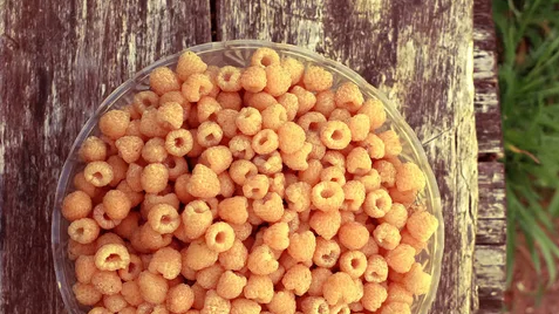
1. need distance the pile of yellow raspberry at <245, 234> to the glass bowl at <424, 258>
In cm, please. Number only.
12.9
